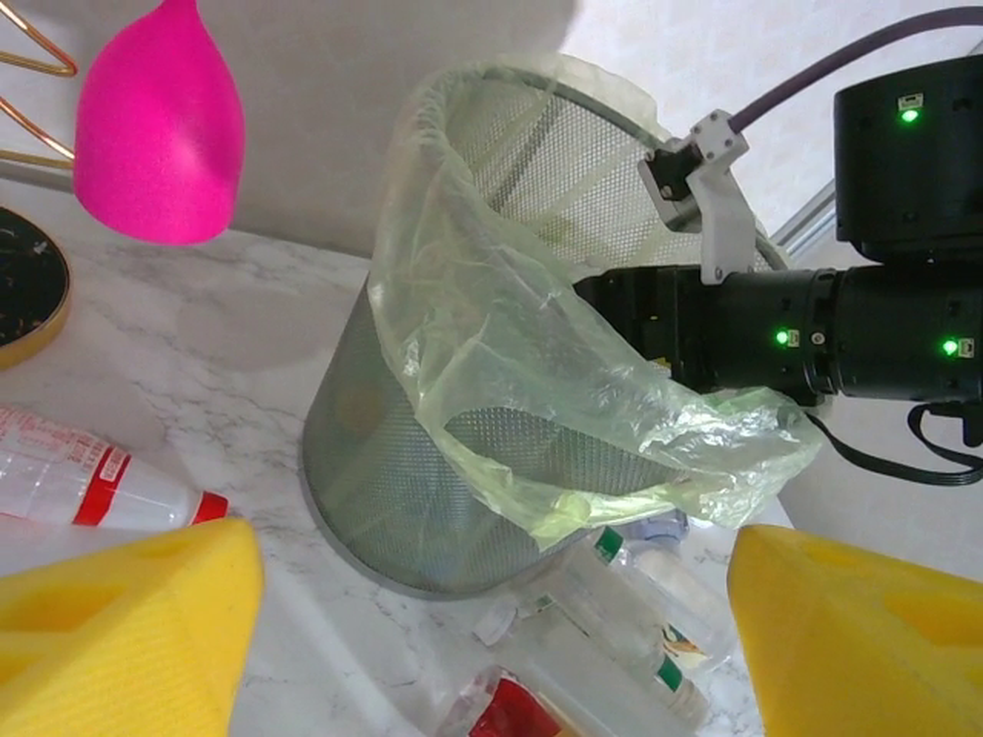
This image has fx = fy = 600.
> How far should the end effector advance along its axis to be level with the bin at pixel x=400, y=446? (in mm) Digits only.
197
> left or right of the gripper, the red-capped bottle at pixel x=77, y=479?
left
> How far must the jaws travel forward to reach the level of the red-capped bottle at pixel x=77, y=479? (in mm) Digits only.
179
> does the tool need to go right to center on the bin at pixel x=400, y=446
(Y/N)
N
